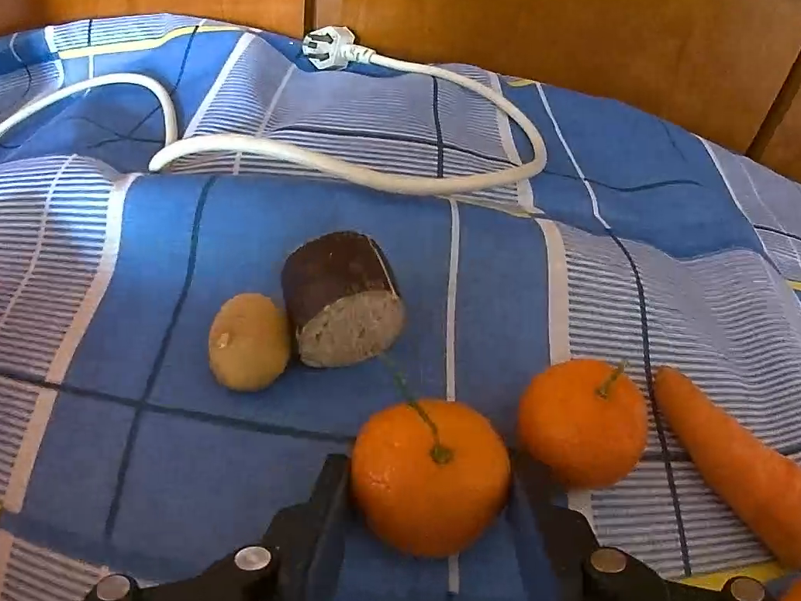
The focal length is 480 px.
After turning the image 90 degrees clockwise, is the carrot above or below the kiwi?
below
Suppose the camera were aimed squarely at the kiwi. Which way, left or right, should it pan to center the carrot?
right
